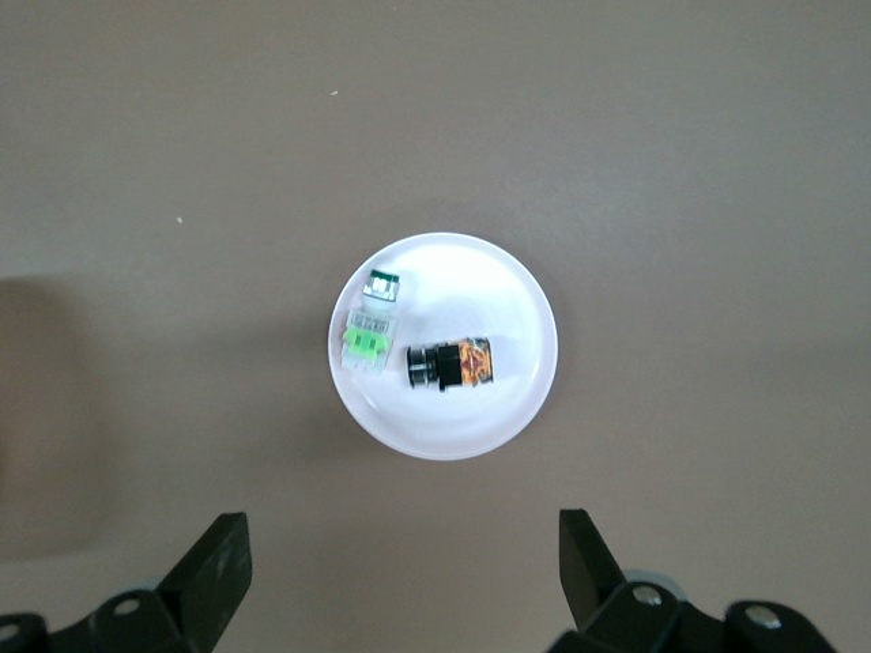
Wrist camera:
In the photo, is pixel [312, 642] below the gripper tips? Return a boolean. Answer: true
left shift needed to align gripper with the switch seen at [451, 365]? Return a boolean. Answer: false
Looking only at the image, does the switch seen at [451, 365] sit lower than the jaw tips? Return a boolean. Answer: false
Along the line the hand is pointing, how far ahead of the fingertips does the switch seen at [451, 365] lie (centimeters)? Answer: 25.4 centimeters
